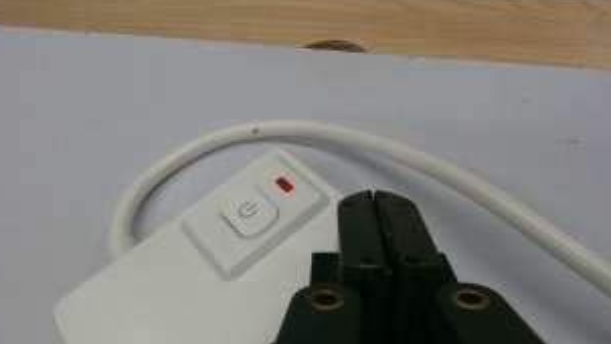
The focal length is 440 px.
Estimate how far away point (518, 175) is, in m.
0.158
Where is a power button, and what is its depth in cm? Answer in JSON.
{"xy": [247, 209], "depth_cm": 13.1}
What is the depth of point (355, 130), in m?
0.164
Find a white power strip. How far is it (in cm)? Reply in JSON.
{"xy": [189, 300], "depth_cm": 11.8}
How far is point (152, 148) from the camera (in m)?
0.195
